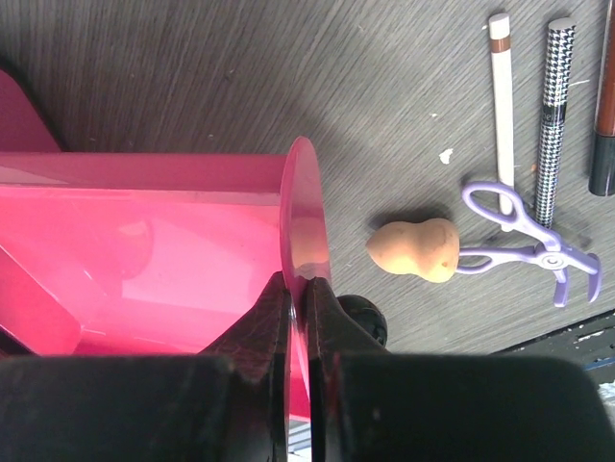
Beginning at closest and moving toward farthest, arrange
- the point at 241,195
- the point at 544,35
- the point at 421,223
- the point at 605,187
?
the point at 241,195 < the point at 544,35 < the point at 605,187 < the point at 421,223

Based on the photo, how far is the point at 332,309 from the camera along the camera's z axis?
10.7 centimetres

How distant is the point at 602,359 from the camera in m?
0.352

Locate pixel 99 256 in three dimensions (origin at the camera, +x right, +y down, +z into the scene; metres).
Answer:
(-0.101, 0.012, 0.202)

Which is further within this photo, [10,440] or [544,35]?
[544,35]

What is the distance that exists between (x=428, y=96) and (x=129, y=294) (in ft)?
0.605

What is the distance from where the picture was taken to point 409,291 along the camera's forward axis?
0.322 metres

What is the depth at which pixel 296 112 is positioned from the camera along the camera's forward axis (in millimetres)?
218

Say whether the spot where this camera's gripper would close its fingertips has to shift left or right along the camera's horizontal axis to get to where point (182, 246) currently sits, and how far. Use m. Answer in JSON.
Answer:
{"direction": "left", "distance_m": 0.053}

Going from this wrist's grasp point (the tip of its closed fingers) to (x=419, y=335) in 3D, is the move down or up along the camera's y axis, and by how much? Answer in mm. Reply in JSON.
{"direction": "down", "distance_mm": 74}

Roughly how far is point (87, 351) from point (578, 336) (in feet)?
1.212

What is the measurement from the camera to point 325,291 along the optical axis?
0.410ft

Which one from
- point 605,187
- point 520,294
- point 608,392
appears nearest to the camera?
point 605,187

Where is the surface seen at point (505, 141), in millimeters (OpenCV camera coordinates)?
(98, -44, 205)

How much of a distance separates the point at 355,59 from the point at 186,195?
109 millimetres

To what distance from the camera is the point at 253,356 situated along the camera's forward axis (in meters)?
0.078

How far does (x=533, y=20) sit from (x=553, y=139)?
5.6 cm

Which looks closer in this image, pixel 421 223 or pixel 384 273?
pixel 421 223

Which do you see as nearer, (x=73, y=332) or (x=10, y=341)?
(x=10, y=341)

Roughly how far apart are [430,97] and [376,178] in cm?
5.8

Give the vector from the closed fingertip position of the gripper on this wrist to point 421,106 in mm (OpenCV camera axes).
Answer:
(59, -81, 55)

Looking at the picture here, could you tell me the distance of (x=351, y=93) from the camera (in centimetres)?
20.5

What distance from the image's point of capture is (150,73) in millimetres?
214

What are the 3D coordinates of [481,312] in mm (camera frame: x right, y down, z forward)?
(139, 65, 329)

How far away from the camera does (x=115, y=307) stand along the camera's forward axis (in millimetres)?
238

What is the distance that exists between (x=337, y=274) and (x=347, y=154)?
0.379 ft

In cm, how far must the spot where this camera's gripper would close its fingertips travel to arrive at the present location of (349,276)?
17.6
